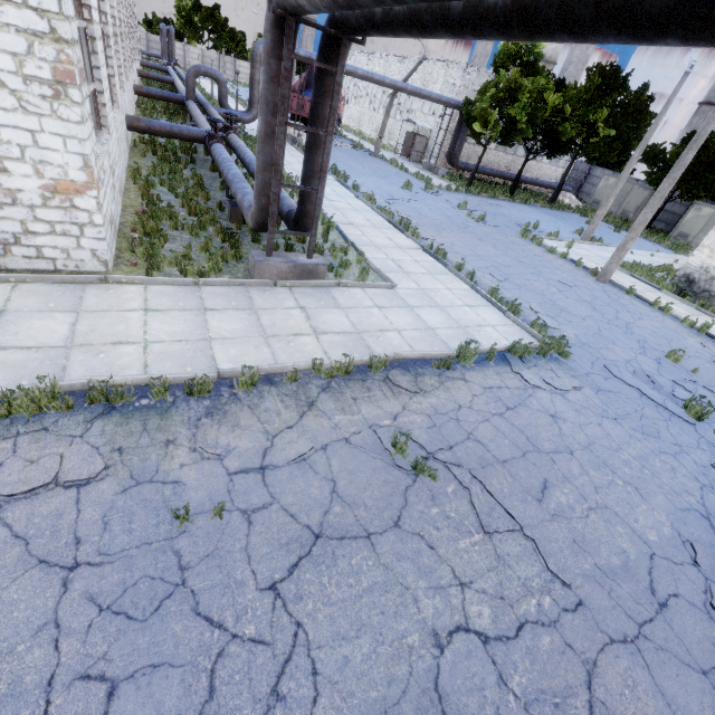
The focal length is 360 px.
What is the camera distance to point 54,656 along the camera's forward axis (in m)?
2.85

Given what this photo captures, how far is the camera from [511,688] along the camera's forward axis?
3379 millimetres

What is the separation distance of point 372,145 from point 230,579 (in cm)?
4216

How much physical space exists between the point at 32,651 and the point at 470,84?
38.7 metres

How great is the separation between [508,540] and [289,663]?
296 centimetres

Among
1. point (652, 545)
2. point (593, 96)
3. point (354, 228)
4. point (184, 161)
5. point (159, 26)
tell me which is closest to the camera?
point (652, 545)

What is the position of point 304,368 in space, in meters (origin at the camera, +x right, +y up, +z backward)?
(-0.93, -0.19, -6.29)

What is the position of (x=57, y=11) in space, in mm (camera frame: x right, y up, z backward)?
(-4222, 4866, -5031)

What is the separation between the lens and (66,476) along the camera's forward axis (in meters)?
3.92

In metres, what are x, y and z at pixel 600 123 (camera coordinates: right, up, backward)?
(18.06, 17.40, -26.58)

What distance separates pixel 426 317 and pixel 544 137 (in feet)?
90.4

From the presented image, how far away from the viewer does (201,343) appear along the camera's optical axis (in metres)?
6.27

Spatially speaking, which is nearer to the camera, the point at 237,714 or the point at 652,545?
the point at 237,714

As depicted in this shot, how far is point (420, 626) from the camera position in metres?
3.61

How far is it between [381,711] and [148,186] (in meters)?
14.1

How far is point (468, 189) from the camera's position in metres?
28.0

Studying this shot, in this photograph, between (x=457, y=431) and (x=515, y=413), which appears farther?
(x=515, y=413)

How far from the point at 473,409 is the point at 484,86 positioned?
27384 mm

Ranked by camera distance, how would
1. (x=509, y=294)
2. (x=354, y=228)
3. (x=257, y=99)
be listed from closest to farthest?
(x=509, y=294)
(x=354, y=228)
(x=257, y=99)

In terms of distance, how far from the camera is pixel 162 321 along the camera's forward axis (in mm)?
6504

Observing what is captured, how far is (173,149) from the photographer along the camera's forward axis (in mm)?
16188

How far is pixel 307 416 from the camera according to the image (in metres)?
5.50

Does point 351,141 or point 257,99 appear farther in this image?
point 351,141
